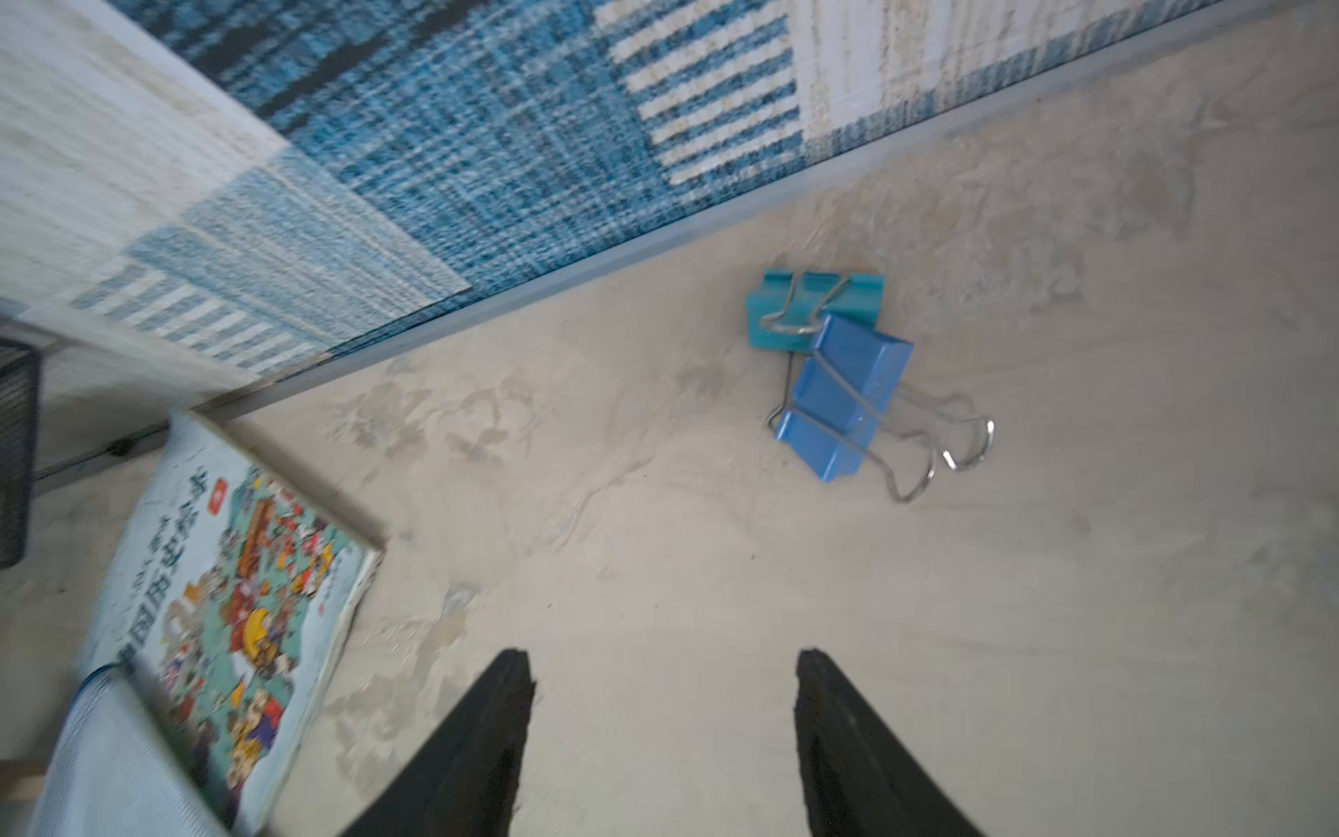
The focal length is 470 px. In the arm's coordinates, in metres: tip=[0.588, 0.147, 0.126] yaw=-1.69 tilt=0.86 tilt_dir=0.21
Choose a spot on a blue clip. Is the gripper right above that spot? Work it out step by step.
Blue clip: pixel (843, 393)
Going straight down, the gripper lands at: (758, 637)
Gap right in the image ~ 0.042 m
Gap up in the image ~ 0.079 m
Image right, in the arm's axes = (cos(yaw), sin(yaw)) = (cos(-1.69), sin(-1.69)) = (-0.119, -0.993)
Image up, in the arm's axes = (-sin(yaw), cos(yaw)) = (0.993, -0.119)
Move = gap right * image right + gap up * image up = 0.042 * (-0.119, -0.993) + 0.079 * (0.993, -0.119) = (0.073, -0.051) m
New position = tip + move = (0.588, 0.147) + (0.073, -0.051) = (0.661, 0.096) m
Distance to move = sqrt(0.073**2 + (-0.051)**2) = 0.089 m
Lined up (within 0.02 m)? 0.089 >= 0.02, so no
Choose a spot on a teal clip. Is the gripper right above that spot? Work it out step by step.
Teal clip: pixel (812, 307)
Going straight down, the gripper lands at: (758, 637)
Gap right in the image ~ 0.034 m
Gap up in the image ~ 0.117 m
Image right, in the arm's axes = (cos(yaw), sin(yaw)) = (cos(-1.69), sin(-1.69)) = (-0.119, -0.993)
Image up, in the arm's axes = (-sin(yaw), cos(yaw)) = (0.993, -0.119)
Move = gap right * image right + gap up * image up = 0.034 * (-0.119, -0.993) + 0.117 * (0.993, -0.119) = (0.112, -0.048) m
New position = tip + move = (0.588, 0.147) + (0.112, -0.048) = (0.700, 0.099) m
Distance to move = sqrt(0.112**2 + (-0.048)**2) = 0.122 m
Lined up (within 0.02 m)? 0.122 >= 0.02, so no
